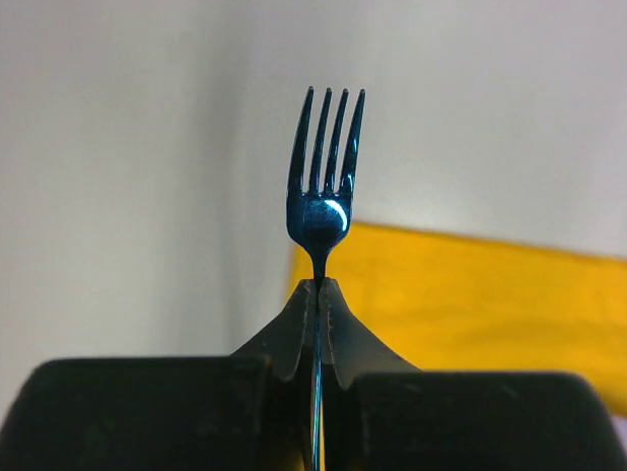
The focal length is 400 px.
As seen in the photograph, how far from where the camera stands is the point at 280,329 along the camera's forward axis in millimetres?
96

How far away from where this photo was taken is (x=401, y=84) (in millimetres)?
242

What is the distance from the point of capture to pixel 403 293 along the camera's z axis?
0.270 m

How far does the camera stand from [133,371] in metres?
0.034

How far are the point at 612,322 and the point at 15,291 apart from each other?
41.4 centimetres

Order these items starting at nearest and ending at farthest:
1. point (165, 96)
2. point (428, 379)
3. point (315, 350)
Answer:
point (428, 379), point (315, 350), point (165, 96)

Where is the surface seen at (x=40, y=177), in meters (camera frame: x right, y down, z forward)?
(-0.161, -0.034, 0.232)

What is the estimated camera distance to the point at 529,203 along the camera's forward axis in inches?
10.51

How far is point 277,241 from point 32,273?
15.3cm

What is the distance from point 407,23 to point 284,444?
9.60 inches

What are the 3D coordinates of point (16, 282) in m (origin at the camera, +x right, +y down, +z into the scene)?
(-0.184, 0.029, 0.244)

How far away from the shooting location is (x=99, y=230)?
0.242 m

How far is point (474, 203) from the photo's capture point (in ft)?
0.862

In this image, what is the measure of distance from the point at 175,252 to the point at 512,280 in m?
0.231

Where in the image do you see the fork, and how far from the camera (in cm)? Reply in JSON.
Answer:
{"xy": [323, 203], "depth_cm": 13.7}

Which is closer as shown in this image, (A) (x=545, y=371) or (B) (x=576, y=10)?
(A) (x=545, y=371)

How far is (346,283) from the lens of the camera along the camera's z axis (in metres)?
0.264
